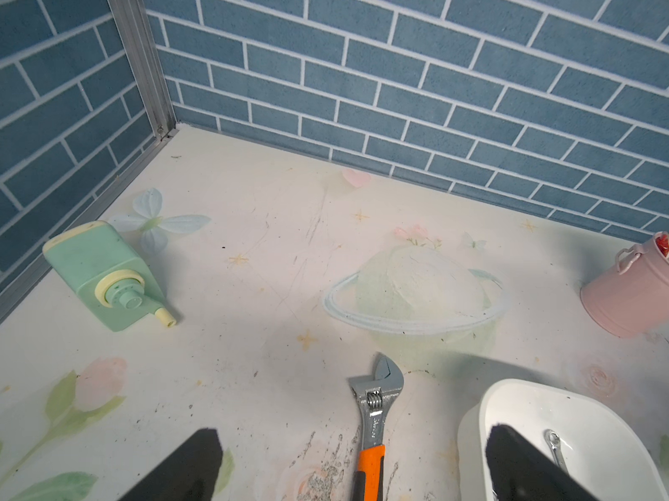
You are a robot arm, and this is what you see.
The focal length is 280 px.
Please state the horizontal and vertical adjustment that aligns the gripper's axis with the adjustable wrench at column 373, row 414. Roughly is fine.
Move the gripper 2 centimetres to the right and 16 centimetres down.
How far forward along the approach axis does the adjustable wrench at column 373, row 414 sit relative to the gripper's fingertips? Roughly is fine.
13 centimetres along the approach axis.
